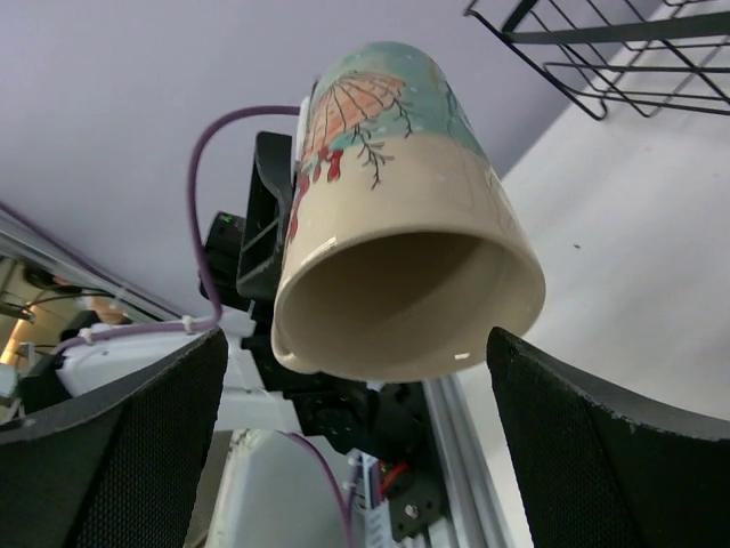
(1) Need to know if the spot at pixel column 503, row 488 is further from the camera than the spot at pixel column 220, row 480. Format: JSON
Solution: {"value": false}
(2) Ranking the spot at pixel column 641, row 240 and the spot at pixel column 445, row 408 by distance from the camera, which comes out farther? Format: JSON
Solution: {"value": "spot at pixel column 445, row 408"}
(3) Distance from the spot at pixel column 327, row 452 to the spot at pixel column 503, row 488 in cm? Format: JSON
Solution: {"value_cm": 31.4}
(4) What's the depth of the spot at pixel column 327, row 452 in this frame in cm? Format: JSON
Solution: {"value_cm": 61.9}
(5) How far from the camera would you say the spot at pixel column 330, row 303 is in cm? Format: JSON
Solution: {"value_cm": 17.9}
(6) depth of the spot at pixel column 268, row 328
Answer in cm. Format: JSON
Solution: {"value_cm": 38.1}
